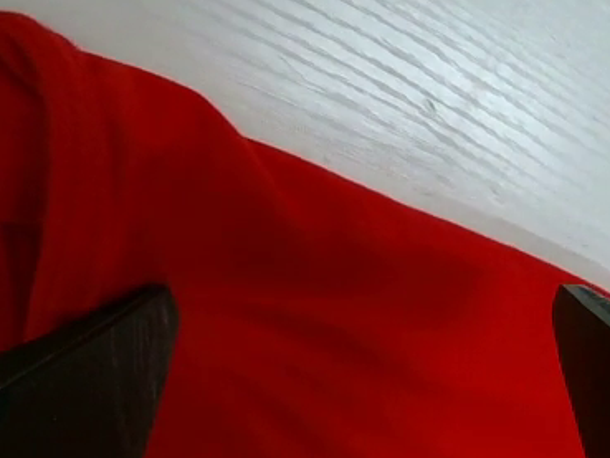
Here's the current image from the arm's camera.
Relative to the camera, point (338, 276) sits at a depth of 157 millimeters.
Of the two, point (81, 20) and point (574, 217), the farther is point (574, 217).
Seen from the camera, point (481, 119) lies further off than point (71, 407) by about 59 millimeters.
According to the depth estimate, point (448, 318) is 167 millimeters from the camera.
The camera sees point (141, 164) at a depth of 140 millimeters.
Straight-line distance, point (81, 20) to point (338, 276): 79 millimeters.
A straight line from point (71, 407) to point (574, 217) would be 142 millimeters long.
